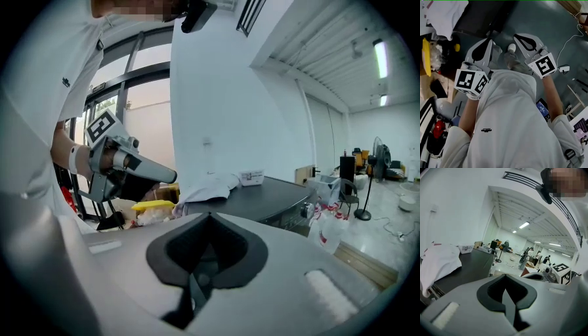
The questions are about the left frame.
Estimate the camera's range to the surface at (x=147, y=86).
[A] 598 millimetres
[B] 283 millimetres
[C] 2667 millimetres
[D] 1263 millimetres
D
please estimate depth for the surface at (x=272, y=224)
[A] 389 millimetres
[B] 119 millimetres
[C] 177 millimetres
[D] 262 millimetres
D
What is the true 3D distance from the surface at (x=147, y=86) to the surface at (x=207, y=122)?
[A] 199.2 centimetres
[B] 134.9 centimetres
B
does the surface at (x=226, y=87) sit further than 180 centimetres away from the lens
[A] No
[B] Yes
A
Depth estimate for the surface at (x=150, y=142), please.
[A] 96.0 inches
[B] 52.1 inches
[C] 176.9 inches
B
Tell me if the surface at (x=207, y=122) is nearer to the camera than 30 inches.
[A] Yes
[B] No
B
